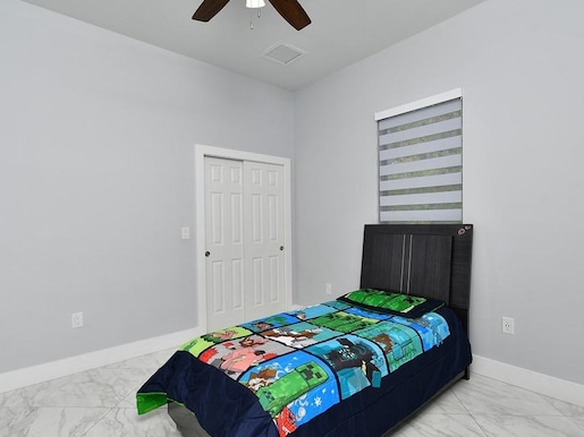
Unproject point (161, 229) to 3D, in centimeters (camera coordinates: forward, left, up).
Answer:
(324, 124, -11)

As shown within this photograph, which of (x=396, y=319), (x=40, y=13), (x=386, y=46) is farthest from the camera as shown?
(x=386, y=46)

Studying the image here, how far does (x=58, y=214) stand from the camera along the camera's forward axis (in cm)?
272

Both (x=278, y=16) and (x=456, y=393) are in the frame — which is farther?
(x=278, y=16)

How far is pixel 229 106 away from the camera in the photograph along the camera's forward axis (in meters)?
3.72

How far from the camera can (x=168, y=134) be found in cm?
329

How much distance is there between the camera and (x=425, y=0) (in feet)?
8.30

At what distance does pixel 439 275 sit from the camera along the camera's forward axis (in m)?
2.61

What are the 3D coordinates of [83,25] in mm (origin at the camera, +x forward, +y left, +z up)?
(2868, 1717, 1593)

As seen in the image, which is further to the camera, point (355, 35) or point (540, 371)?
point (355, 35)

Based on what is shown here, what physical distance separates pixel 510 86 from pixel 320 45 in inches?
66.3

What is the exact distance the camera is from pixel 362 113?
3454 millimetres

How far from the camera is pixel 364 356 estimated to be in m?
1.70

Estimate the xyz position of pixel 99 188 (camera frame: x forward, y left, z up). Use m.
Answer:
(2.92, 1.63, 0.25)

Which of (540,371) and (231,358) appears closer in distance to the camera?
(231,358)

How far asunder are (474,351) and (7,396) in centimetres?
343

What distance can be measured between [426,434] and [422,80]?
8.87 feet

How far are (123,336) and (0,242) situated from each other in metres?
1.18

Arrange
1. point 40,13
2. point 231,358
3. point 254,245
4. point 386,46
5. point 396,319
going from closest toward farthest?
point 231,358 < point 396,319 < point 40,13 < point 386,46 < point 254,245

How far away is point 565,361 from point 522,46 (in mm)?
2184

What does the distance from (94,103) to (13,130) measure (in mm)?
616

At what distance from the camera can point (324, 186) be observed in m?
3.89

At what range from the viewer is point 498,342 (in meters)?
2.42
